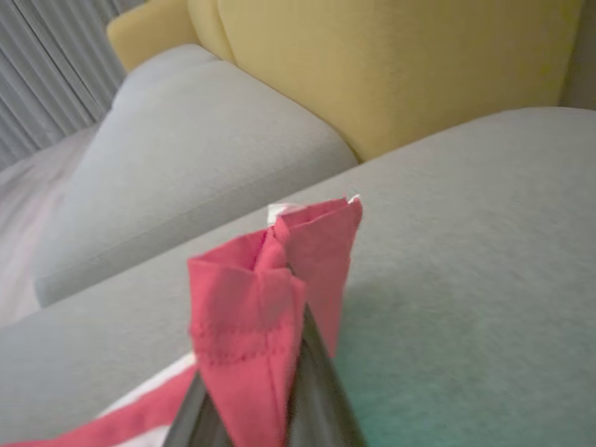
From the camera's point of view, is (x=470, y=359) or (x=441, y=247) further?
(x=441, y=247)

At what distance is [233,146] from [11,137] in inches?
142.06

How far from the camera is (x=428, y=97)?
420 mm

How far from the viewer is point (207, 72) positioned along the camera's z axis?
41.11 inches

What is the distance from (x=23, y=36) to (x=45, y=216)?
211.9 cm

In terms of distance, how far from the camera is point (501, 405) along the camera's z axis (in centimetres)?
13.5

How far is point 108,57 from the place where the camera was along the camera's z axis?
278.3 centimetres

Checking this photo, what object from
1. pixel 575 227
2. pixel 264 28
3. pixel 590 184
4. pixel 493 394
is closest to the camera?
pixel 493 394

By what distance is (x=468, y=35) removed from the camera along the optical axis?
0.385 metres

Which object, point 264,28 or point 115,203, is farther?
point 264,28

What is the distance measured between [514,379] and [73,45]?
367.9 centimetres

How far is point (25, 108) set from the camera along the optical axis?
269.6cm

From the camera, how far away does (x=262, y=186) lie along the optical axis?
0.455 meters

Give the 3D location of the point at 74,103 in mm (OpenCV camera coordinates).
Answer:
(-2185, -1184, 2845)

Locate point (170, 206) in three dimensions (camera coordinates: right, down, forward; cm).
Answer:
(-19.0, -2.6, 44.2)

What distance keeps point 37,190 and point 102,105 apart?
4.685ft

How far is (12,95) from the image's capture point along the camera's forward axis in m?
2.606

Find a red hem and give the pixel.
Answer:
(263, 292)
